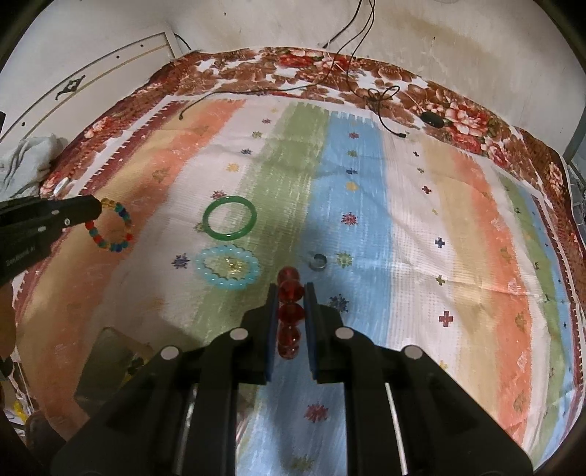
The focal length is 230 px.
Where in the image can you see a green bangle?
[230, 219]

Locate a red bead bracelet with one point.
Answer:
(290, 311)

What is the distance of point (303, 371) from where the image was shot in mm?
188

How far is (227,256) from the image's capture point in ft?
0.85

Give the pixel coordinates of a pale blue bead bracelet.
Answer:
(228, 268)

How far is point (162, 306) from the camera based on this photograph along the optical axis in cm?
21.3

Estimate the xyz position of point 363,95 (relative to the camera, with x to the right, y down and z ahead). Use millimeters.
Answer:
(221, -436, 572)

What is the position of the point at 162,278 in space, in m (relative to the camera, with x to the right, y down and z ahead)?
(-0.153, 0.050, 0.232)

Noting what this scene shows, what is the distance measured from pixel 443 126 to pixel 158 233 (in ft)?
2.54

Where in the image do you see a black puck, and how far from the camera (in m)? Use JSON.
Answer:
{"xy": [432, 119], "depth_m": 0.528}

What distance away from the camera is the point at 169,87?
579 mm

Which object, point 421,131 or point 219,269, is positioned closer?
point 219,269

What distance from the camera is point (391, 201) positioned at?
315 millimetres

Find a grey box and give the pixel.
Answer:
(114, 363)

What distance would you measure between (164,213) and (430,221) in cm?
39.7

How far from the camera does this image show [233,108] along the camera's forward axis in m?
0.47

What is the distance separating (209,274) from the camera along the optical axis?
0.24 m

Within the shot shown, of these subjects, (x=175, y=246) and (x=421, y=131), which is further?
(x=421, y=131)

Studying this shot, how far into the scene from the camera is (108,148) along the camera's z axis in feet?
1.30

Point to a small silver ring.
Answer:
(319, 262)

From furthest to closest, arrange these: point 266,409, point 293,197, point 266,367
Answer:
point 293,197 → point 266,409 → point 266,367

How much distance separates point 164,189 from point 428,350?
43.2 cm

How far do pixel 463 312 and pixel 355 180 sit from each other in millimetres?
256
